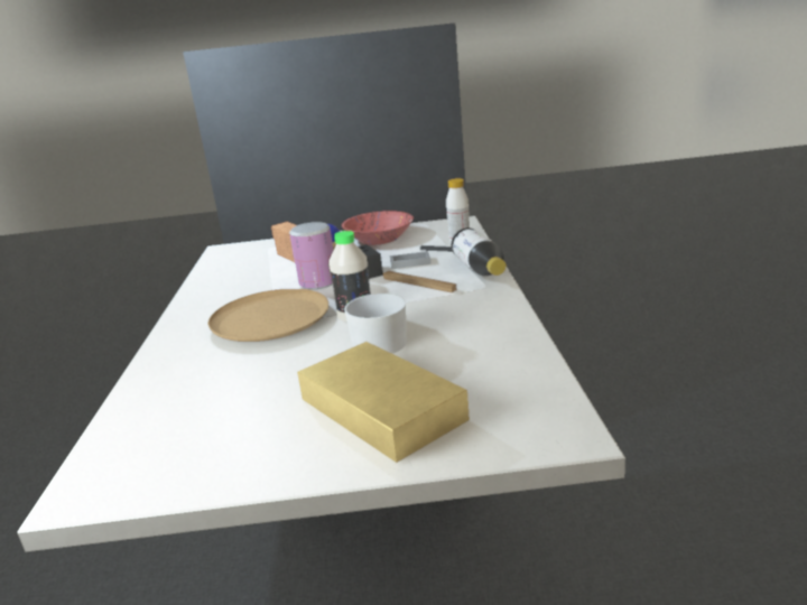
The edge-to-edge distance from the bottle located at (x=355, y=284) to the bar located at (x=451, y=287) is 4.5 in.
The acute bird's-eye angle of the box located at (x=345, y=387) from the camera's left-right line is 50 degrees.
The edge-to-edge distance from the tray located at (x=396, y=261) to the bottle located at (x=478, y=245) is 1.7 in.
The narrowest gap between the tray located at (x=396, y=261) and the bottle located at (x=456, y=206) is 3.2 in.
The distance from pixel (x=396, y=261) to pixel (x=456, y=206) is 7.1 in.
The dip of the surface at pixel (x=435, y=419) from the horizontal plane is 90 degrees.
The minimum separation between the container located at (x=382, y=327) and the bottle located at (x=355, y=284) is 2.1 in.
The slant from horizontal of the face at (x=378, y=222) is 47 degrees.
